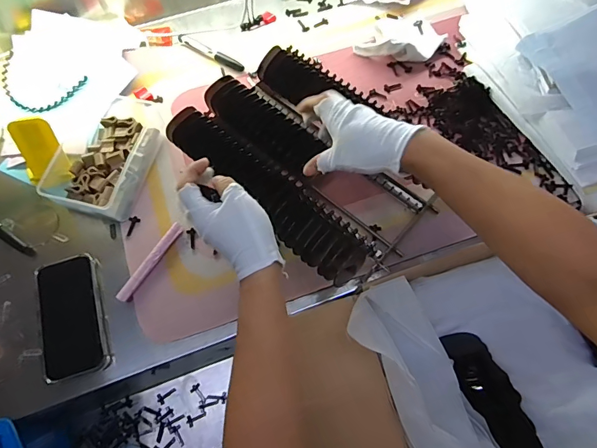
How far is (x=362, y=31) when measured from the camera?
0.72 meters

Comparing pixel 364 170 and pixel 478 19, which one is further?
pixel 478 19

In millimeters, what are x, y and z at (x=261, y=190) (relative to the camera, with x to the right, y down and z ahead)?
(-45, -39, 475)

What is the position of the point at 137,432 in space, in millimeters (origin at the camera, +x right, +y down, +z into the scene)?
(-239, 309, 587)

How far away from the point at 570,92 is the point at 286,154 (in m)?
0.46

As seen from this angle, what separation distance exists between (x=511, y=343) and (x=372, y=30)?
55.5 centimetres

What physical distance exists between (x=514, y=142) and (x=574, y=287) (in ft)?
1.17

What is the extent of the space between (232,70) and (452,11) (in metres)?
0.41

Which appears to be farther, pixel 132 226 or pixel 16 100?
pixel 16 100

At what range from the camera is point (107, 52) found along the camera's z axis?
65.4 cm

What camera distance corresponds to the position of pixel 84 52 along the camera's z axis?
653 mm

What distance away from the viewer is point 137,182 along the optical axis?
57.2cm

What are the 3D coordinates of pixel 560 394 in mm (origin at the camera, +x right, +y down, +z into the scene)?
(323, 210, 500)

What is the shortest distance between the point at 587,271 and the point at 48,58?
2.580 ft

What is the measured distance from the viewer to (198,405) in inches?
23.86

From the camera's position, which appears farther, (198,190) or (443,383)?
(443,383)

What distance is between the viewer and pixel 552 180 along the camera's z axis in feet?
1.97

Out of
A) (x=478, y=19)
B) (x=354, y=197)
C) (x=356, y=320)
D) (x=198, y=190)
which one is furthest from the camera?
(x=478, y=19)

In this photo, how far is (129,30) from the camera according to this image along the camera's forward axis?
672 millimetres

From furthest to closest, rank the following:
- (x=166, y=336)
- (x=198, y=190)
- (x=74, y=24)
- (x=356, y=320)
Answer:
(x=74, y=24), (x=166, y=336), (x=356, y=320), (x=198, y=190)

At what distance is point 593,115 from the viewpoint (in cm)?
60.4

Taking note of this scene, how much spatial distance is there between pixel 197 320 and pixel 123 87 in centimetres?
40.9

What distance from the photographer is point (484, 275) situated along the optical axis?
565mm
